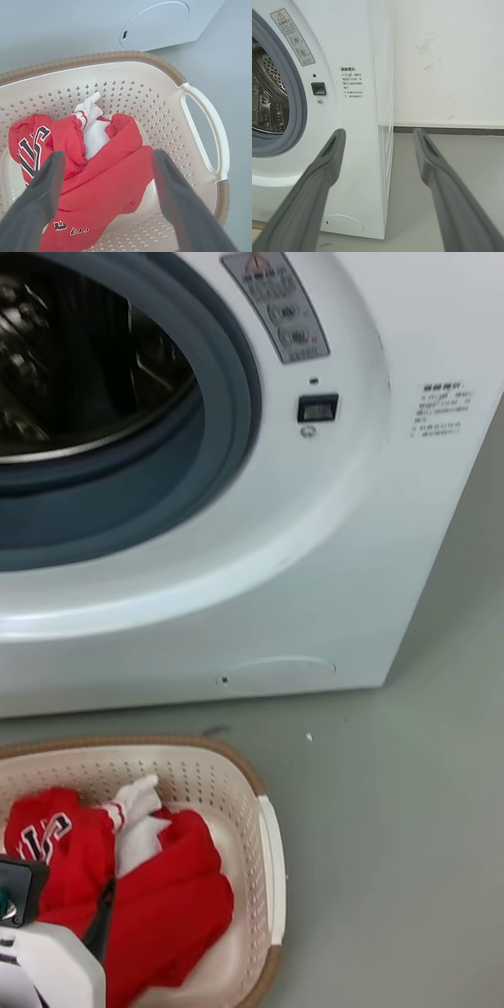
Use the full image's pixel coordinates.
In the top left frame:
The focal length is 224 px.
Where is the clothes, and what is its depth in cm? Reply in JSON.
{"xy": [100, 185], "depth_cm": 28.9}
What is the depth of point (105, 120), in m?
0.348
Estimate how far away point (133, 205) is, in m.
0.337
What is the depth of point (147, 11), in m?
0.308
